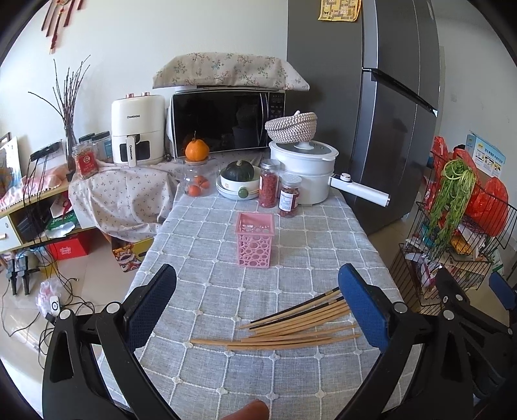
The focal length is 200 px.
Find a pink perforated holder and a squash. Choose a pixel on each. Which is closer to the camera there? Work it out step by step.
Pink perforated holder: at (259, 225), depth ≈ 44.6 cm
Squash: at (239, 171), depth ≈ 65.5 cm
Compare the depths: 44.6 < 65.5
Answer: pink perforated holder
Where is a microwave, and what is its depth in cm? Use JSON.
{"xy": [228, 118], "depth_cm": 69.9}
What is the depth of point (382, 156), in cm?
69.1
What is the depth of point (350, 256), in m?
0.462
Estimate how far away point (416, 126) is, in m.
0.721
